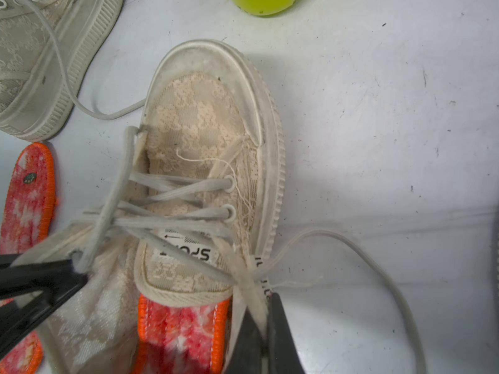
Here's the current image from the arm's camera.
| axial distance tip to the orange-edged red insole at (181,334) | 1.2 centimeters |
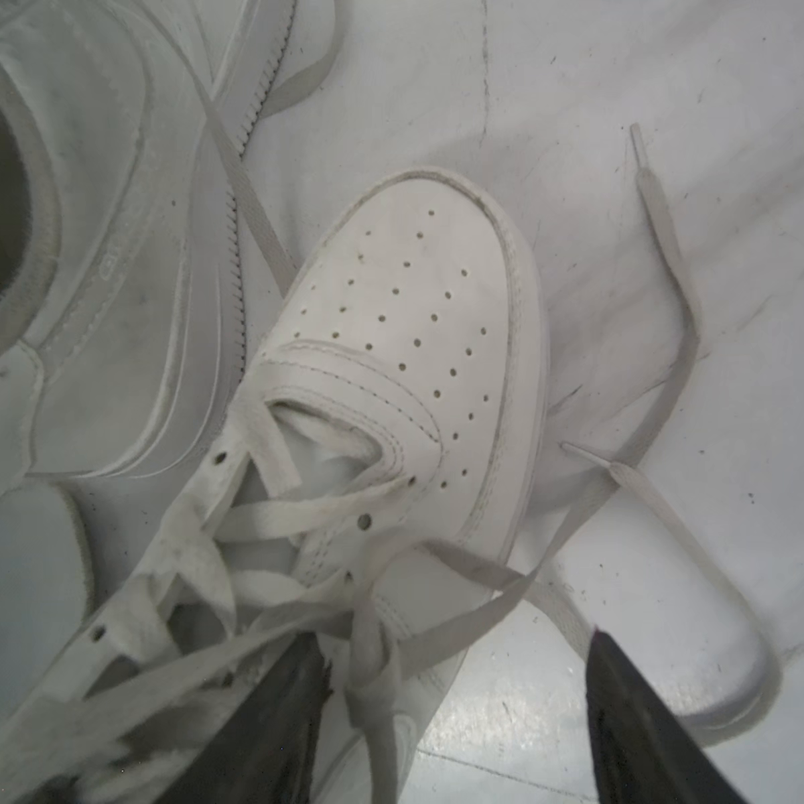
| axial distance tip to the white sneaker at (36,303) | 5.5 centimeters |
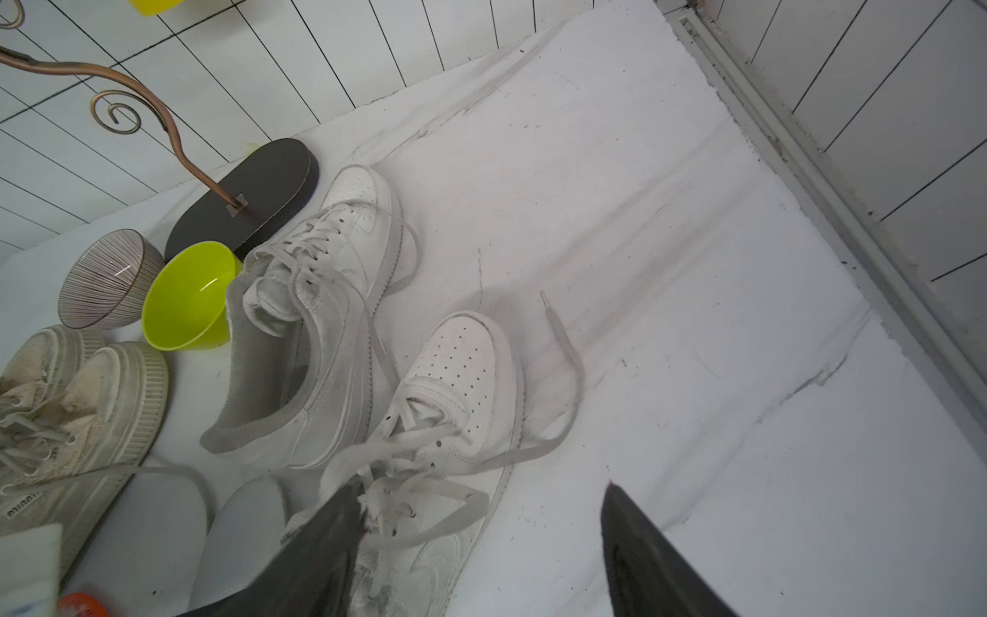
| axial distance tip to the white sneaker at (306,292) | 16.5 centimeters |
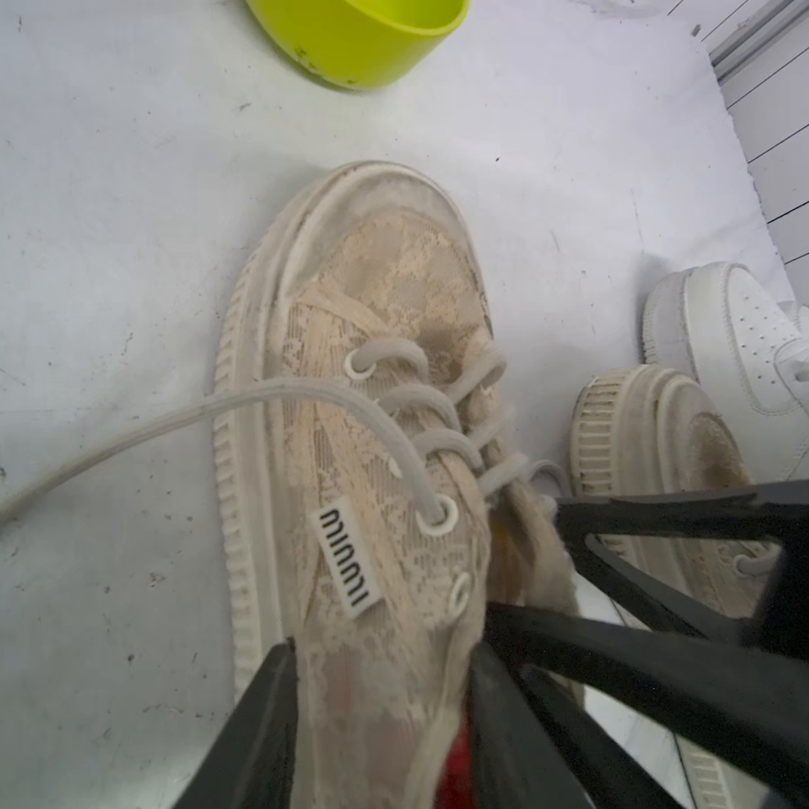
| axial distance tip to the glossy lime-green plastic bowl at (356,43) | 16.6 centimeters |
